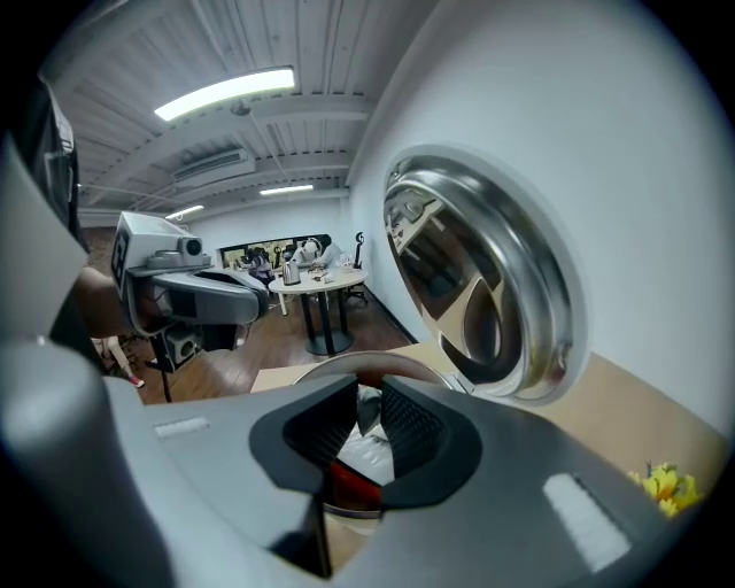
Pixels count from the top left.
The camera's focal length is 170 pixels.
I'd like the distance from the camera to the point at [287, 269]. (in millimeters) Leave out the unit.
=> 1309
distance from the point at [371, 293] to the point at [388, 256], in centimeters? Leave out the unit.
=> 128.1
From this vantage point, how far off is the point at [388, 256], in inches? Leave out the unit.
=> 84.0
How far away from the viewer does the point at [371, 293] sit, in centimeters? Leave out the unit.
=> 330.8
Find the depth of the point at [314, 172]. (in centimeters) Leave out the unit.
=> 353.5
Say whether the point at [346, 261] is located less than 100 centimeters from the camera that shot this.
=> No
